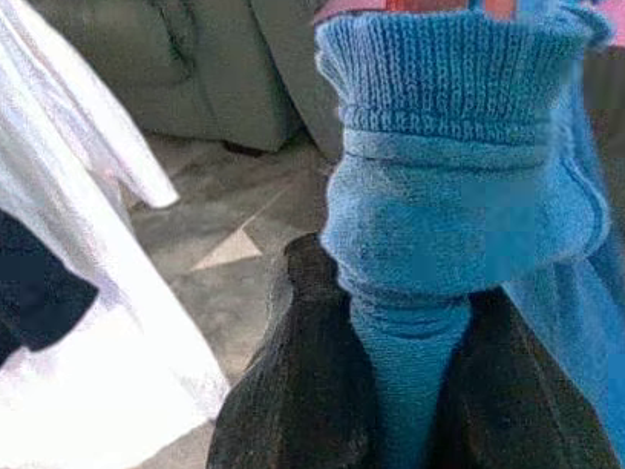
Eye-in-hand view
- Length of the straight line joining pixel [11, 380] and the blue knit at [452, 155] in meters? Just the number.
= 0.841
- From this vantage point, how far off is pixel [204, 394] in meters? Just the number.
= 0.891
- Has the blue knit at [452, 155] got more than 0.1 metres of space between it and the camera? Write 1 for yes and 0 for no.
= 0
